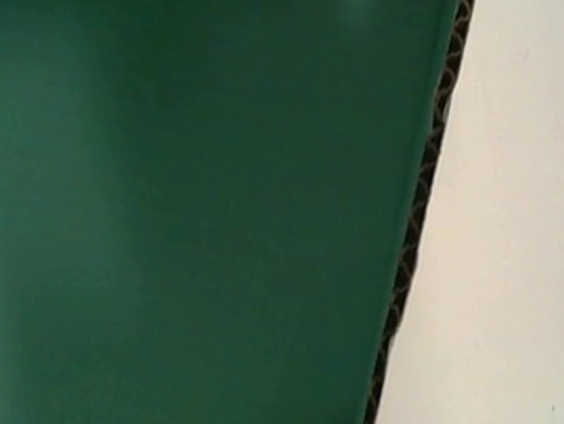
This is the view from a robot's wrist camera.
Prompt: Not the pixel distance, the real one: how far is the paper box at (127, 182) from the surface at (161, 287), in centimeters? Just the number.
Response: 2.1

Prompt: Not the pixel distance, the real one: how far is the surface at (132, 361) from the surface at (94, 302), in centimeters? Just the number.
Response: 1.3

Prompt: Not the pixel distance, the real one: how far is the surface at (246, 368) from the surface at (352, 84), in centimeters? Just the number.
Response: 5.8

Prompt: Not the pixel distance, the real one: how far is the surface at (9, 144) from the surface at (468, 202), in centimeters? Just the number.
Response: 17.7

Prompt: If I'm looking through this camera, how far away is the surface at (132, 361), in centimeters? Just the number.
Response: 12.0

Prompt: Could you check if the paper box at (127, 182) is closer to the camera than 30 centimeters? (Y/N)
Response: Y

